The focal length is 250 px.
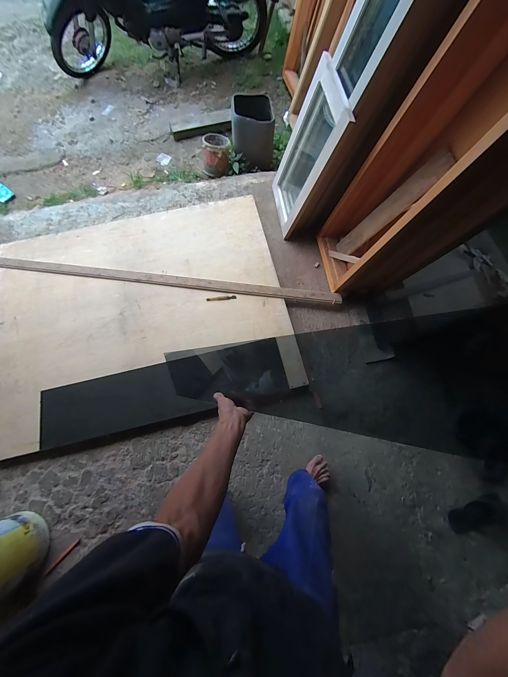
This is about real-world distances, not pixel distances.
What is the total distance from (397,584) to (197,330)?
55.37 inches

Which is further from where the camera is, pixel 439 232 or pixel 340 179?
pixel 340 179

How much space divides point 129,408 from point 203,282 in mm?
741

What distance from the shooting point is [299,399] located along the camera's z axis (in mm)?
1231

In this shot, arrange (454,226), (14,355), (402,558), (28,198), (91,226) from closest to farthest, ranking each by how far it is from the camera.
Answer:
(454,226) → (402,558) → (14,355) → (91,226) → (28,198)

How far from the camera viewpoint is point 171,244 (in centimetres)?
143.6

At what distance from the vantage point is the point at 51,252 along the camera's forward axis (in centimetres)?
142.2

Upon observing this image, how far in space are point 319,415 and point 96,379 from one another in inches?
43.94

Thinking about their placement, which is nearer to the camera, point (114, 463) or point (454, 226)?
point (454, 226)

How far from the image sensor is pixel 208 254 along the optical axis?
1.416 metres

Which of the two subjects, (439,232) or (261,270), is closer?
(439,232)

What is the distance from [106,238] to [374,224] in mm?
1482

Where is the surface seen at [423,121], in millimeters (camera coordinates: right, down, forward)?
(602, -770, 882)

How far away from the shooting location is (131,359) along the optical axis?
127.0 centimetres

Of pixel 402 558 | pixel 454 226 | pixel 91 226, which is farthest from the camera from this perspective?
pixel 91 226

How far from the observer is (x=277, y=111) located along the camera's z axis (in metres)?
2.050

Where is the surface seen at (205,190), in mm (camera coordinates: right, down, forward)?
(-311, -955, 1606)

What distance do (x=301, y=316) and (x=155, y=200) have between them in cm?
120.2

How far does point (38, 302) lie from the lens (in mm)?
1327

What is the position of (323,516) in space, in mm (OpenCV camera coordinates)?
(187, 477, 666)

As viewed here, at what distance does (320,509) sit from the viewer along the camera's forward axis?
67.0 centimetres

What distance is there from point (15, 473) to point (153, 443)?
621mm

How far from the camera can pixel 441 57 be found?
28.66 inches
